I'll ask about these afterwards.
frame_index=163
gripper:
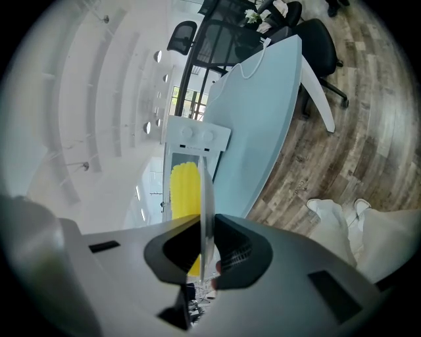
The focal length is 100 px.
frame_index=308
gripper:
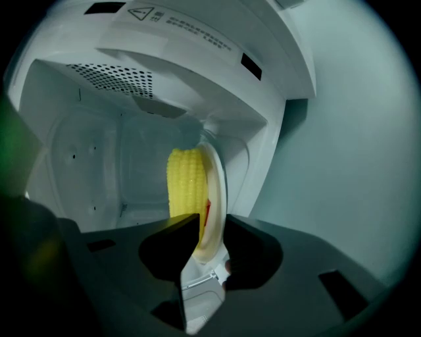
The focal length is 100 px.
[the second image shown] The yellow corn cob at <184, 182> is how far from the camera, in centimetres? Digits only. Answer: 10.2
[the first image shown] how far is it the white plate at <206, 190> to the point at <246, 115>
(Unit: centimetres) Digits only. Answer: 32.6
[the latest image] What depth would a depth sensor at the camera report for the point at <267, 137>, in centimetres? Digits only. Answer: 8.0
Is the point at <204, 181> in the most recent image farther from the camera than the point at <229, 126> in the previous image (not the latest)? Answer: nope
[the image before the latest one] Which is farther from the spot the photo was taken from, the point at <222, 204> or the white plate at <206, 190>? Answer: point at <222, 204>
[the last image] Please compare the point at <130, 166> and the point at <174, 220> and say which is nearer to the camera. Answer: point at <174, 220>
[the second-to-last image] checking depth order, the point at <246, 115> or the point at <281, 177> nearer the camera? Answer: point at <246, 115>
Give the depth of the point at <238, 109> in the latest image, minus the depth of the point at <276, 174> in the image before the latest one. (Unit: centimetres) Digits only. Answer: -84.7
